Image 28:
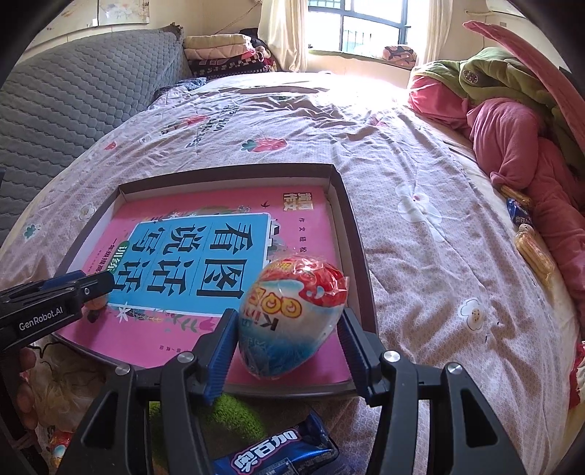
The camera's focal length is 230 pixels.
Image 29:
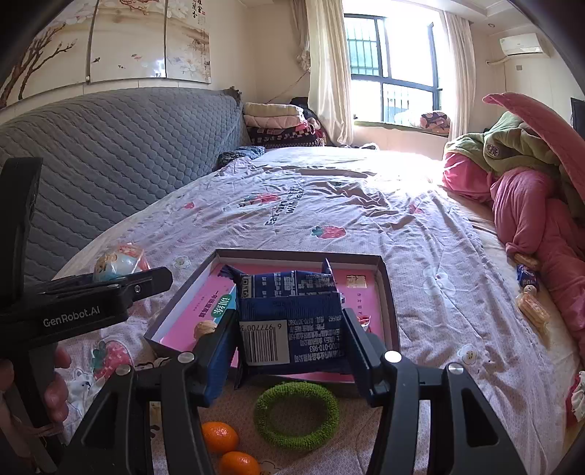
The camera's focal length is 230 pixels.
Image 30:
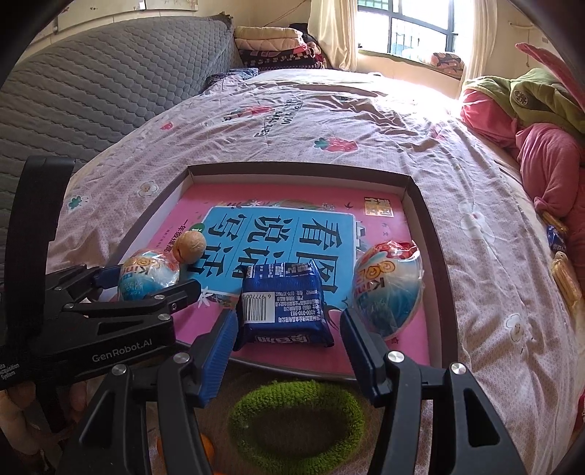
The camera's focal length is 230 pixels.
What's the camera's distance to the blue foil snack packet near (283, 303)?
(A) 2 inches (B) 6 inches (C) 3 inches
B
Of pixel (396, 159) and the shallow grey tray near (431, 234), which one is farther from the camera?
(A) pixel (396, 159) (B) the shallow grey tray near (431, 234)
A
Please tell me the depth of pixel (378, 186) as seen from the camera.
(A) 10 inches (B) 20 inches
A
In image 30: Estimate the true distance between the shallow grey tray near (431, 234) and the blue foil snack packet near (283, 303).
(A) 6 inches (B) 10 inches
A
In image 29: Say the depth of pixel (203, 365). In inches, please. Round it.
3 inches
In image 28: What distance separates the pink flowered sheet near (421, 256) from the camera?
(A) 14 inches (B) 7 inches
B
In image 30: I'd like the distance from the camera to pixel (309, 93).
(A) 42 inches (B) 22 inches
B
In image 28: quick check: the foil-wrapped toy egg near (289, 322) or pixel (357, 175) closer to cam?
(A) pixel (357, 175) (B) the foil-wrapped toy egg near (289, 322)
B
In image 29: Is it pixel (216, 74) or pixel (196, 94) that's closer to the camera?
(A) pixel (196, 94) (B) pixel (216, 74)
A
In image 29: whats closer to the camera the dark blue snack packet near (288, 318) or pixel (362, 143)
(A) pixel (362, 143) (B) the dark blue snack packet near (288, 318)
B
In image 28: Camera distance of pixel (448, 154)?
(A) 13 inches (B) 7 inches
A
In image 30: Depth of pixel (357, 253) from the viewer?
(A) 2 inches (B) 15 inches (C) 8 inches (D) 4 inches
C
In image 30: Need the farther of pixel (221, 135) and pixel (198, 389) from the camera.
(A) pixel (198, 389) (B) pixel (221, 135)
B
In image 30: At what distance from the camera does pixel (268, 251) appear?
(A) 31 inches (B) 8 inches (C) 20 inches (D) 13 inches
B
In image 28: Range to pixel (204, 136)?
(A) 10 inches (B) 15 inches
B
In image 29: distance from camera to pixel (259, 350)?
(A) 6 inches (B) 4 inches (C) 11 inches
B
